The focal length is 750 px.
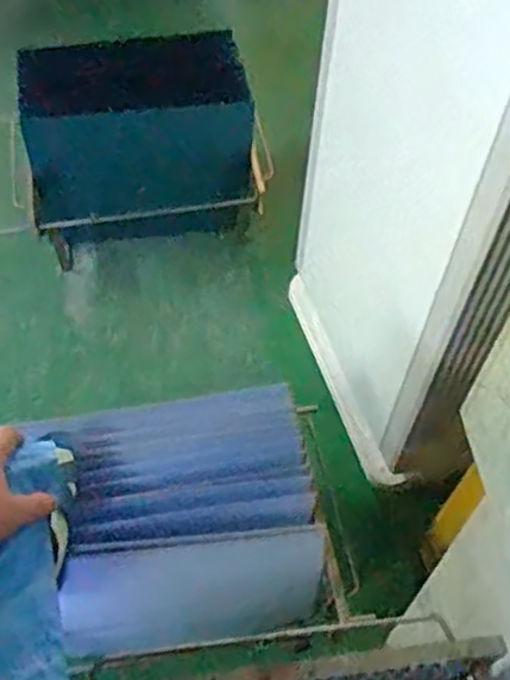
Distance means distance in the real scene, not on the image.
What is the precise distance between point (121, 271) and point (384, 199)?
0.710 metres

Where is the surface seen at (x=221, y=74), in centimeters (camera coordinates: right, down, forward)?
(-7.9, -62.8, 171.2)

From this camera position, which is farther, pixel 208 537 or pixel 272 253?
pixel 272 253

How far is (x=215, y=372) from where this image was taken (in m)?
1.781

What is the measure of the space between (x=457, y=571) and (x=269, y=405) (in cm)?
48.6

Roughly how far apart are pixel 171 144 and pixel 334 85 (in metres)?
0.546

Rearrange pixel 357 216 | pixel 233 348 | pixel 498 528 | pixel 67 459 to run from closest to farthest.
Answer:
pixel 498 528 → pixel 67 459 → pixel 357 216 → pixel 233 348

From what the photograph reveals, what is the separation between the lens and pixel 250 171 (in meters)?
1.839

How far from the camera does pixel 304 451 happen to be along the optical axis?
50.14 inches

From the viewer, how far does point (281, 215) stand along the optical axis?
1.860 m

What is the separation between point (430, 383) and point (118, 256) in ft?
3.065

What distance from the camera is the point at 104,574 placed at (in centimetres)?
119.7

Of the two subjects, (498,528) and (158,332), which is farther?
(158,332)

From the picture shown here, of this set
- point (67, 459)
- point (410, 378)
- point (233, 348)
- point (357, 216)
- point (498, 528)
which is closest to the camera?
point (498, 528)

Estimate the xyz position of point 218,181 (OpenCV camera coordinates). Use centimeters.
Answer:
(-9.5, -40.8, 187.2)

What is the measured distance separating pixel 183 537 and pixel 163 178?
0.984 meters

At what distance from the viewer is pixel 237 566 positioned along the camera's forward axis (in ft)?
4.085

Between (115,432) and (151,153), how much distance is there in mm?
855

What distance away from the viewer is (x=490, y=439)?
0.701m

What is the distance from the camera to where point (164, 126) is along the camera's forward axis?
179.1 centimetres

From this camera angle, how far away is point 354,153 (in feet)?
5.089

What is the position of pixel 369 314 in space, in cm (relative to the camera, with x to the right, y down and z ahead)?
(25.8, -6.4, 171.3)
